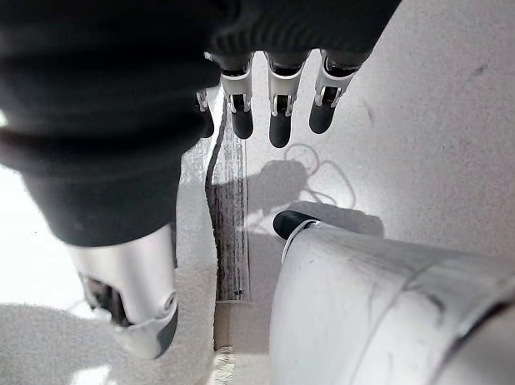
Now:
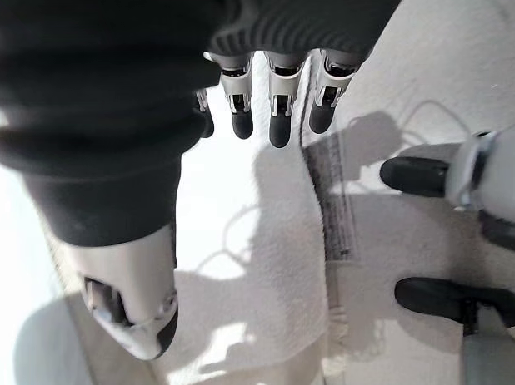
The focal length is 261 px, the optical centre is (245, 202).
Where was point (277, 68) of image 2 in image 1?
on the gripper
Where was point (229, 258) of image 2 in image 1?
hidden
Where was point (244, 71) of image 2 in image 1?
on the gripper
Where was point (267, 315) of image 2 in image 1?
[141, 363]
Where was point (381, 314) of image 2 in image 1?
[264, 354]
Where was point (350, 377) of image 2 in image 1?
out of view
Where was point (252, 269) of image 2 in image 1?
hidden
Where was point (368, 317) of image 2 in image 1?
[253, 356]
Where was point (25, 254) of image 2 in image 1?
out of view
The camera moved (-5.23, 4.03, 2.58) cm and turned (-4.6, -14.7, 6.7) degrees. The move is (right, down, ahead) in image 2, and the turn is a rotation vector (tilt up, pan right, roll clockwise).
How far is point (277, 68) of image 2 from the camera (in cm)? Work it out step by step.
Same point in image 1: it moves with the camera, so can't triangulate
Estimated depth ≈ 13.6 cm
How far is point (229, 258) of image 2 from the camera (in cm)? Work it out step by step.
Same point in image 1: hidden, so can't triangulate
Estimated depth ≈ 36.8 cm
